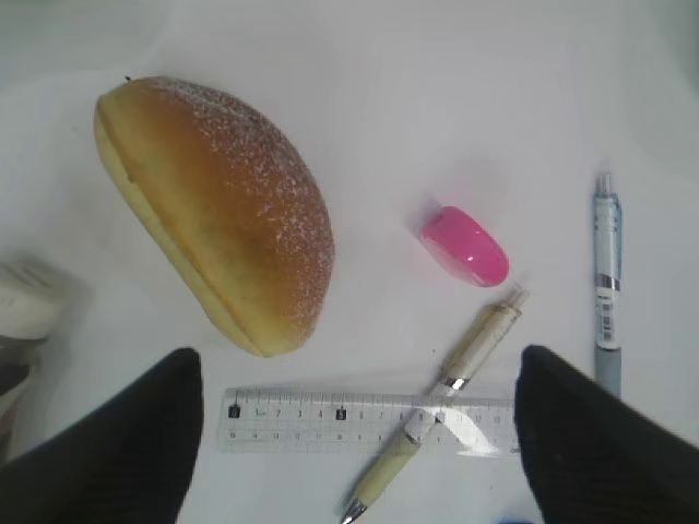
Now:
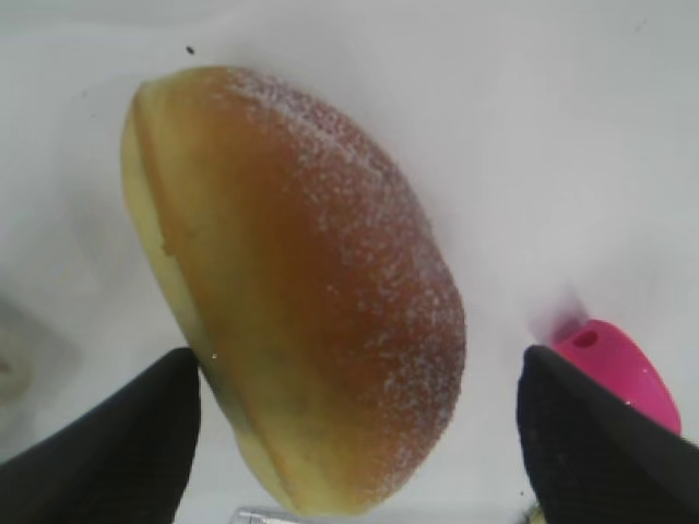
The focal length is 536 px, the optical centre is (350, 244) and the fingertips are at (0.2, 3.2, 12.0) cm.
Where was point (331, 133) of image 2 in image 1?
[217, 103]
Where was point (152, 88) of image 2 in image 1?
[106, 94]
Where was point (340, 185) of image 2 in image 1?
[220, 124]
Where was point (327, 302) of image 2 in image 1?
[228, 192]
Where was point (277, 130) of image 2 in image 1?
[179, 101]
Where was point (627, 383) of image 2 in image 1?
[467, 244]
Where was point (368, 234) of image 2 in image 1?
[243, 148]
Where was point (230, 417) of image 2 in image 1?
[194, 289]
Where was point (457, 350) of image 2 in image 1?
[317, 212]
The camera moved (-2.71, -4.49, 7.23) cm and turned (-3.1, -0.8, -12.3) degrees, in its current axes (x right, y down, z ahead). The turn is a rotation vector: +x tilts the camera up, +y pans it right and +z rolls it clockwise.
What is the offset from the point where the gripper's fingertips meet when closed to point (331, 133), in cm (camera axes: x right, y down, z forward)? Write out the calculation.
Match in image 1: (217, 103)
Lens distortion: small
With the camera's turn undone = (217, 103) rotated by (3.1, 0.8, 12.3) degrees = (259, 47)
Disparity in y = 47 - 133 = -86 px
Pixels from centre = 47 - 244 = -197 px
Depth = (focal length * move down - pixels from centre * move ahead) / disparity = (536 * (-4.49) - (-197) * 7.23) / (-86) = (-2406.64 - (-1424.31)) / (-86) = -982.33 / (-86) = 11.4 cm
Right of the camera = (x - centre x) * depth / focal length = (331 - 350) * 11.4 / 536 = -0.4 cm
Down from the camera = (y - centre y) * depth / focal length = (133 - 244) * 11.4 / 536 = -2.4 cm
From the fingertips = (right, down, depth) - fingertips = (-0.4, -2.4, 11.4) - (0.2, 3.2, 12.0) = (-0.6, -5.6, -0.6) cm
Between the fingers? no
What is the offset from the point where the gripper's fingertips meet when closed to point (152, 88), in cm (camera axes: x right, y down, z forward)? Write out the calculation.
Match in image 1: (106, 94)
Lens distortion: small
With the camera's turn undone = (106, 94) rotated by (3.1, 0.8, 12.3) degrees = (151, 15)
Disparity in y = 15 - 88 = -73 px
Pixels from centre = 15 - 244 = -229 px
Depth = (focal length * move down - pixels from centre * move ahead) / disparity = (536 * (-4.49) - (-229) * 7.23) / (-73) = (-2406.64 - (-1655.67)) / (-73) = -750.97 / (-73) = 10.3 cm
Right of the camera = (x - centre x) * depth / focal length = (152 - 350) * 10.3 / 536 = -3.8 cm
Down from the camera = (y - centre y) * depth / focal length = (88 - 244) * 10.3 / 536 = -3.0 cm
From the fingertips = (right, down, depth) - fingertips = (-3.8, -3.0, 10.3) - (0.2, 3.2, 12.0) = (-4.0, -6.2, -1.7) cm
Between the fingers? no
